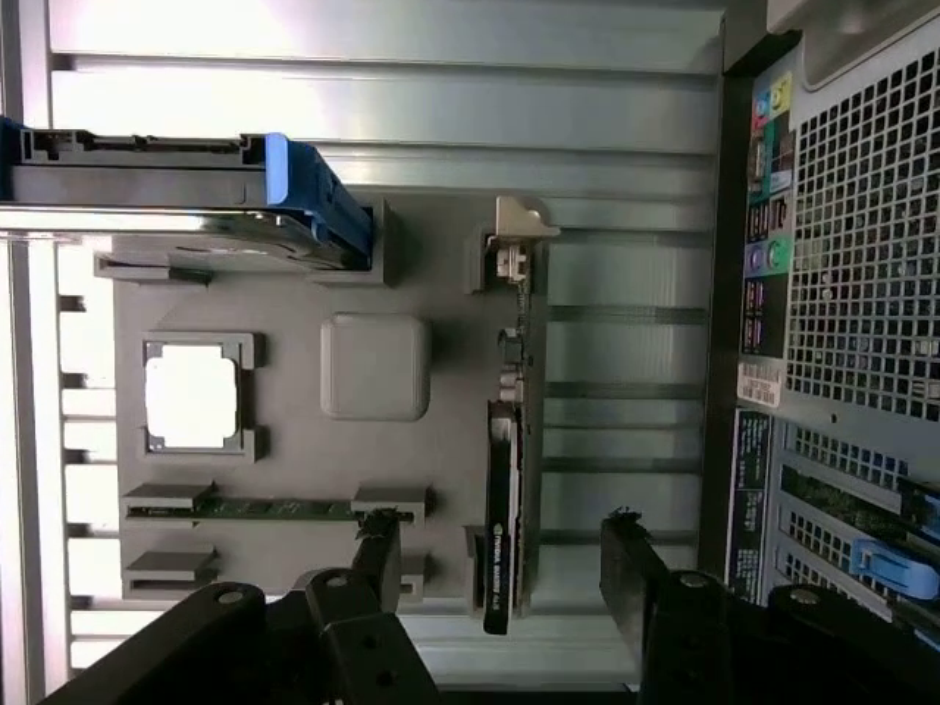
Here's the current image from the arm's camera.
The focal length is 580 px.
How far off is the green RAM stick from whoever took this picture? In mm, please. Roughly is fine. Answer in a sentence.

The green RAM stick lies at roughly 279 mm from the camera.

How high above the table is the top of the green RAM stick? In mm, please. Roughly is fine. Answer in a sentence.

The top of the green RAM stick is 29 mm above the table.

